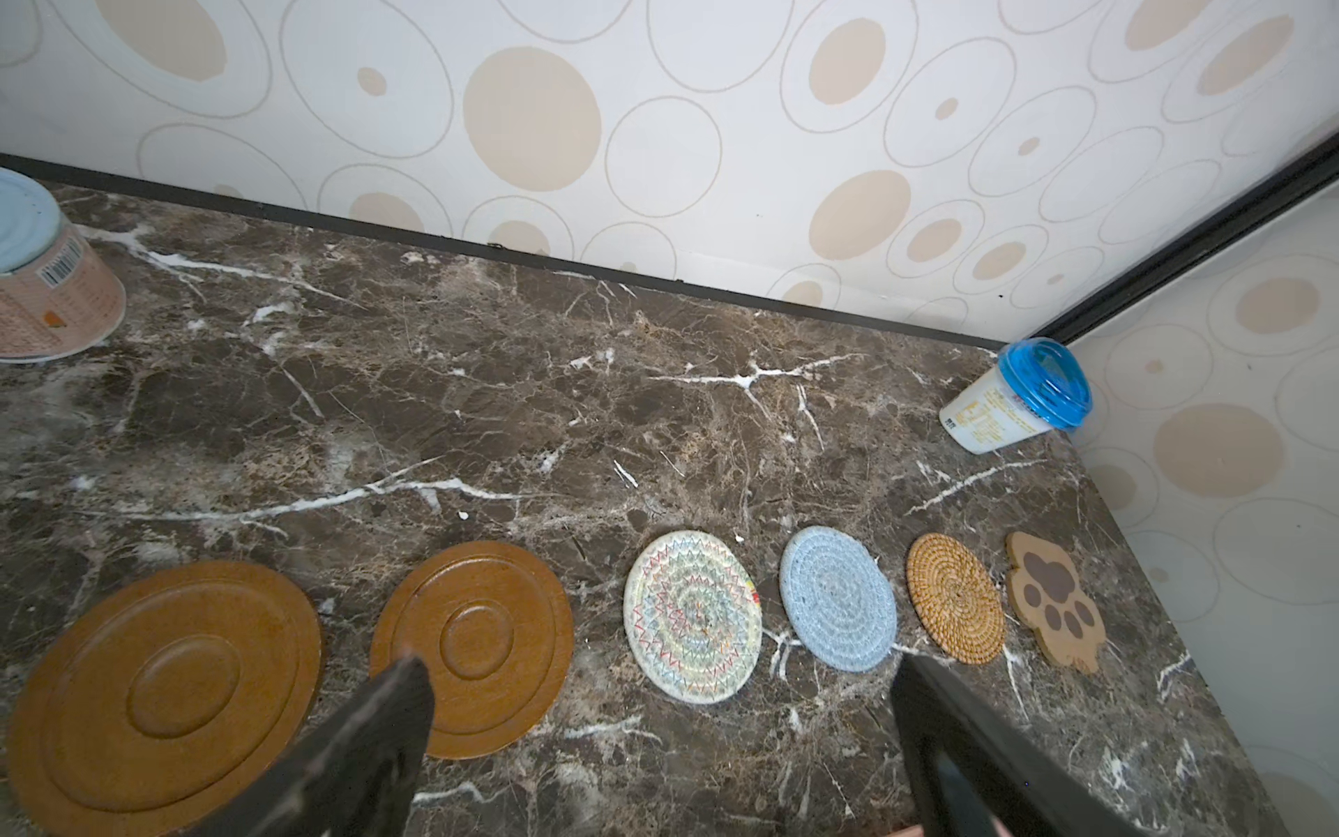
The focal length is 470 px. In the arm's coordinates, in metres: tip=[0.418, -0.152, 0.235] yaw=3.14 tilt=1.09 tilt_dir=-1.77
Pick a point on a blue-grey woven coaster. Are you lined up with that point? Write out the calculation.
Blue-grey woven coaster: at (839, 600)
Spot straight below the gripper: (531, 726)
Gap right in the picture ≈ 0.231 m
Gap up in the picture ≈ 0.082 m
Picture right, in the arm's axes = (cos(yaw), sin(yaw)) = (cos(3.14), sin(3.14)) = (-1.000, 0.002)
Picture up, in the arm's axes = (-sin(yaw), cos(yaw)) = (-0.002, -1.000)
Move = gap right × picture right + gap up × picture up = 0.231 × (-1.000, 0.002) + 0.082 × (-0.002, -1.000) = (-0.231, -0.082) m
Target = tip + move = (0.418, -0.152) + (-0.231, -0.082) = (0.187, -0.234) m
Length of the move = √((-0.231)² + (-0.082)²) = 0.245 m
Lined up (within 0.02 m)? 0.245 ≥ 0.02, so no
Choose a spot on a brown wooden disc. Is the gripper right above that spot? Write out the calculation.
Brown wooden disc: at (476, 612)
Spot straight below the gripper: (531, 726)
Gap right in the picture ≈ -0.040 m
Gap up in the picture ≈ 0.054 m
Picture right, in the arm's axes = (cos(yaw), sin(yaw)) = (cos(3.14), sin(3.14)) = (-1.000, 0.002)
Picture up, in the arm's axes = (-sin(yaw), cos(yaw)) = (-0.002, -1.000)
Move = gap right × picture right + gap up × picture up = -0.040 × (-1.000, 0.002) + 0.054 × (-0.002, -1.000) = (0.040, -0.054) m
Target = tip + move = (0.418, -0.152) + (0.040, -0.054) = (0.458, -0.206) m
Length of the move = √(0.040² + (-0.054)²) = 0.067 m
Lined up (within 0.02 m)? 0.067 ≥ 0.02, so no
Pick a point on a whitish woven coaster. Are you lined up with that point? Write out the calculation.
Whitish woven coaster: at (690, 597)
Spot straight below the gripper: (531, 726)
Gap right in the picture ≈ 0.100 m
Gap up in the picture ≈ 0.073 m
Picture right, in the arm's axes = (cos(yaw), sin(yaw)) = (cos(3.14), sin(3.14)) = (-1.000, 0.002)
Picture up, in the arm's axes = (-sin(yaw), cos(yaw)) = (-0.002, -1.000)
Move = gap right × picture right + gap up × picture up = 0.100 × (-1.000, 0.002) + 0.073 × (-0.002, -1.000) = (-0.100, -0.073) m
Target = tip + move = (0.418, -0.152) + (-0.100, -0.073) = (0.318, -0.225) m
Length of the move = √((-0.100)² + (-0.073)²) = 0.124 m
Lined up (within 0.02 m)? 0.124 ≥ 0.02, so no
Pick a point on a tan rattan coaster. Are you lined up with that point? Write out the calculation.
Tan rattan coaster: at (955, 597)
Spot straight below the gripper: (531, 726)
Gap right in the picture ≈ 0.362 m
Gap up in the picture ≈ 0.095 m
Picture right, in the arm's axes = (cos(yaw), sin(yaw)) = (cos(3.14), sin(3.14)) = (-1.000, 0.002)
Picture up, in the arm's axes = (-sin(yaw), cos(yaw)) = (-0.002, -1.000)
Move = gap right × picture right + gap up × picture up = 0.362 × (-1.000, 0.002) + 0.095 × (-0.002, -1.000) = (-0.362, -0.094) m
Target = tip + move = (0.418, -0.152) + (-0.362, -0.094) = (0.056, -0.246) m
Length of the move = √((-0.362)² + (-0.094)²) = 0.374 m
Lined up (within 0.02 m)? 0.374 ≥ 0.02, so no
